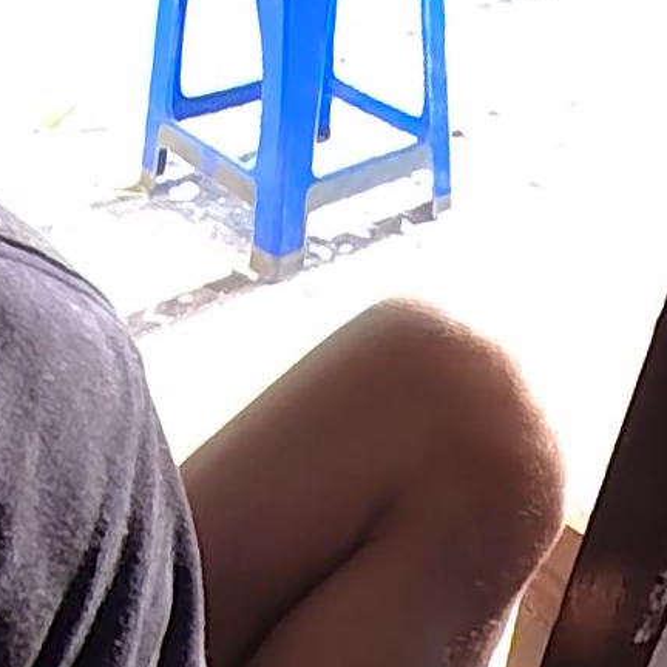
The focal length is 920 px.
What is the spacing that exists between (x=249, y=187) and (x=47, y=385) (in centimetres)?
105.1

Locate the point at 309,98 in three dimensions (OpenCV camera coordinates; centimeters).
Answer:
(-3.2, -31.3, 124.7)

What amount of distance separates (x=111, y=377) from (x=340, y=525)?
0.194 metres

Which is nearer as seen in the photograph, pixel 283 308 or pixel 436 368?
pixel 436 368

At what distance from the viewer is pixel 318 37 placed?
4.061ft

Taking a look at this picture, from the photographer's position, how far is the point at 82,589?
193mm

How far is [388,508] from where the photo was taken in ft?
1.209

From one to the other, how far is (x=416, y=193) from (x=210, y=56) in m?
0.436

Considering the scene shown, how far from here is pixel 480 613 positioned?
35.9 centimetres

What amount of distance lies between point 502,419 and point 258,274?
0.896m

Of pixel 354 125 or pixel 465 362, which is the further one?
pixel 354 125

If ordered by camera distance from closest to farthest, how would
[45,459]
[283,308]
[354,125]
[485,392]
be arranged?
[45,459], [485,392], [283,308], [354,125]

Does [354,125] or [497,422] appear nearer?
[497,422]

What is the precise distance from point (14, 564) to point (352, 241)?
115.3 centimetres

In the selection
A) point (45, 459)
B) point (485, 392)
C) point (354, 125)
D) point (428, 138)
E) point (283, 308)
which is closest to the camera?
point (45, 459)

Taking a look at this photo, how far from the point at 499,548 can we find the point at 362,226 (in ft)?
3.530

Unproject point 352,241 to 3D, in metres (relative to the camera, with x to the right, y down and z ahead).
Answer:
(0.028, -0.129, 1.313)

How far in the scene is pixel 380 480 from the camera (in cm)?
37.0

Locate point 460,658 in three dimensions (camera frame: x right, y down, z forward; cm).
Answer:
(5.1, 13.0, 36.4)

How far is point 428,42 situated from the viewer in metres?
1.299

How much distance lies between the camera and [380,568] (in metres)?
0.365

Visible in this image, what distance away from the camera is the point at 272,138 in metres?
1.193

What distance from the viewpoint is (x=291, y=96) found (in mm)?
1211
